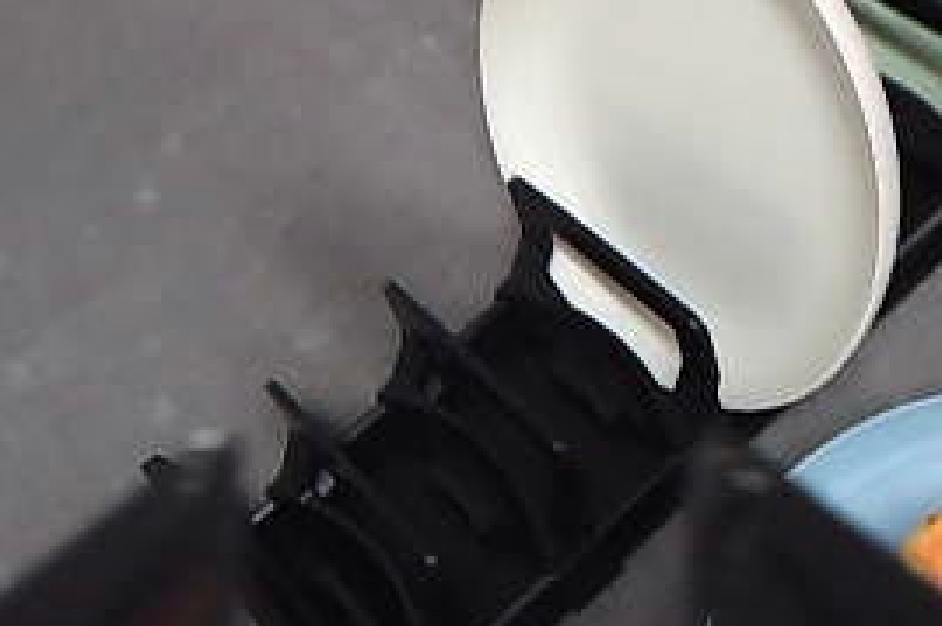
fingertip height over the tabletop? 400 millimeters
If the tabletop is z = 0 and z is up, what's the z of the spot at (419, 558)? 27 millimeters
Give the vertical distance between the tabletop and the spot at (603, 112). 74 millimeters
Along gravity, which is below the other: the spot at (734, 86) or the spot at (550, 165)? the spot at (550, 165)
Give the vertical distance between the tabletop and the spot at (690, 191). 62 millimeters
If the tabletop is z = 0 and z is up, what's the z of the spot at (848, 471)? 18 millimeters
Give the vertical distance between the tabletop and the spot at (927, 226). 23 millimeters
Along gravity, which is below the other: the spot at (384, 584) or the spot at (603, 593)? the spot at (603, 593)
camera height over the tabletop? 514 millimeters
